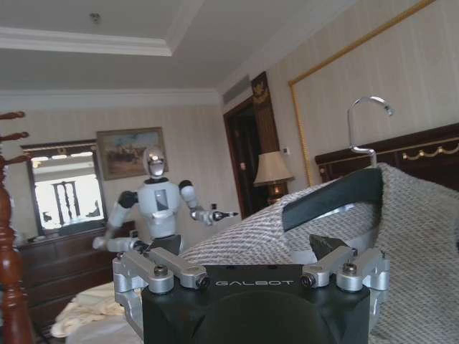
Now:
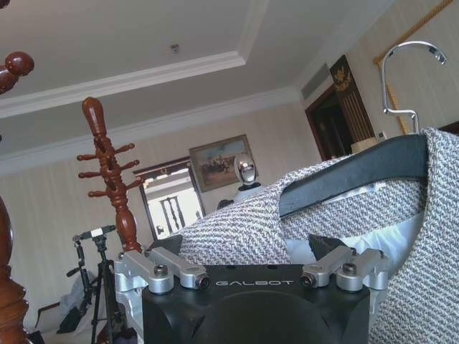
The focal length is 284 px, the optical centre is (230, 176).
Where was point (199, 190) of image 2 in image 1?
[101, 177]
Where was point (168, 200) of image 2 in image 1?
[63, 184]
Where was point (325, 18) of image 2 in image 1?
[253, 33]
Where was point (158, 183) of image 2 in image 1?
[52, 163]
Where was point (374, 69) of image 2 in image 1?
[287, 91]
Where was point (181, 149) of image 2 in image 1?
[85, 130]
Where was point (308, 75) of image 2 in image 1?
[230, 82]
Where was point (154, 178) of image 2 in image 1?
[49, 157]
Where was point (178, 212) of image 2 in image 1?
[74, 199]
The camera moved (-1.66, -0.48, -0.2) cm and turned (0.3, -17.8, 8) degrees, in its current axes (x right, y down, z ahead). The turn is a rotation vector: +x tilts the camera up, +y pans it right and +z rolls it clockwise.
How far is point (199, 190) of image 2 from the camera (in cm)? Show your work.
Match in image 1: (101, 177)
Lens distortion: small
With the camera's turn undone = (101, 177) rotated by (-0.3, 17.8, -8) degrees = (198, 189)
Parallax in x = 198 - 199 = -1 px, too small to triangulate
Estimated depth ~ 369.2 cm
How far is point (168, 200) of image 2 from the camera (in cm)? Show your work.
Match in image 1: (63, 184)
Lens distortion: small
With the camera's turn undone = (63, 184) rotated by (-0.3, 17.8, -8) degrees = (168, 199)
Parallax in y = 199 - 200 = -1 px, too small to triangulate
Estimated depth ~ 359.7 cm
